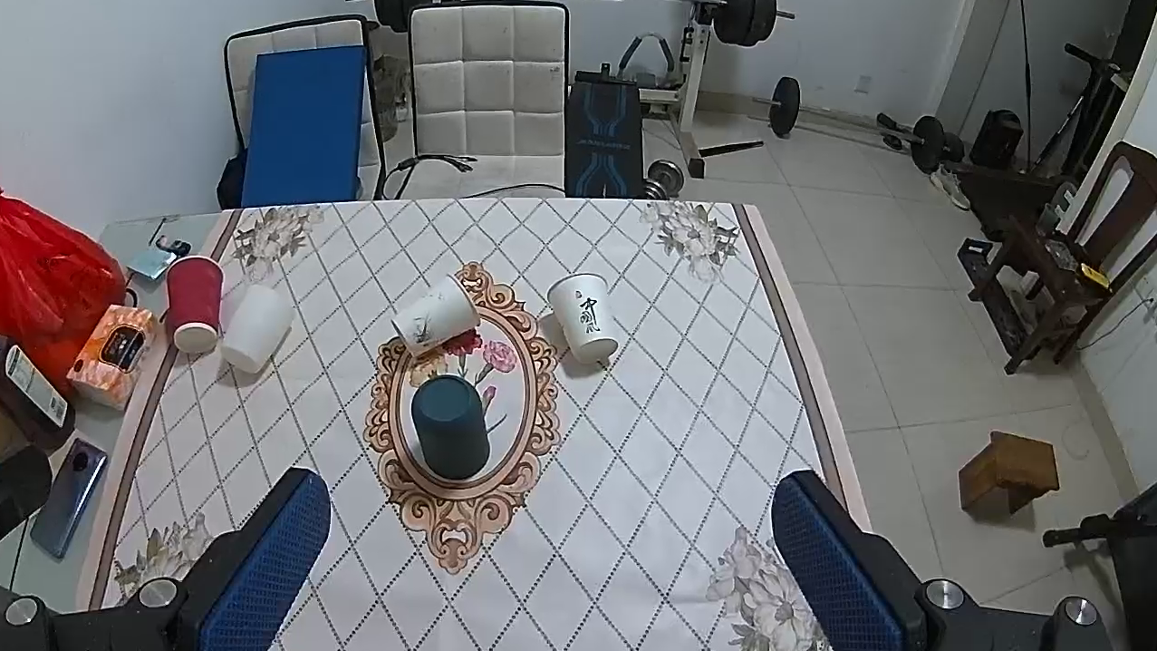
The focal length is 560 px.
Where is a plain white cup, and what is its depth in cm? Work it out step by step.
Position in the image: (580, 300)
Edge pixels: (574, 275), (593, 363)
Apparent span = √((593 − 574)² + (363 − 275)²) = 90 px
Actual span ≈ 10.3 cm
Distance from the camera = focal length × actual span / apparent span = 560 × 10.3 / 90 = 64.1 cm
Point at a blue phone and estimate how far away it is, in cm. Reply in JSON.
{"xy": [81, 468], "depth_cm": 50.0}
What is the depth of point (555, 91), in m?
1.332
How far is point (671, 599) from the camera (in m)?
0.473
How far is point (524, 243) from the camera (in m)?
0.785
